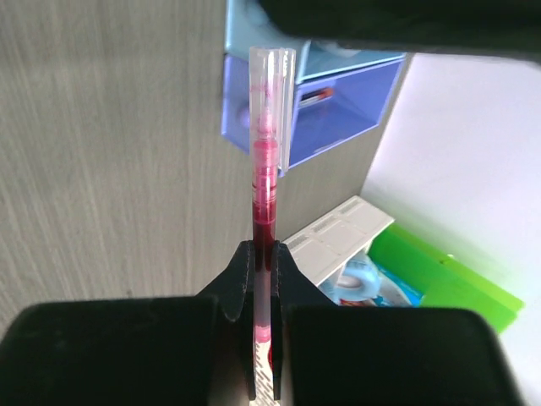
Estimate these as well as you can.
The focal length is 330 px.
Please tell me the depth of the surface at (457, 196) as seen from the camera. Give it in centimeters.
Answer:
55.7 centimeters
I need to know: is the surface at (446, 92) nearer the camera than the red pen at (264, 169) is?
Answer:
no
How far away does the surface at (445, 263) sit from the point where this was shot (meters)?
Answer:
0.562 meters
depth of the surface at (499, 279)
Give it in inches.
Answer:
22.0 inches
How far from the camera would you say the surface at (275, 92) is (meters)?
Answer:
0.105 meters
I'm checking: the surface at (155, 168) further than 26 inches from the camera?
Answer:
no
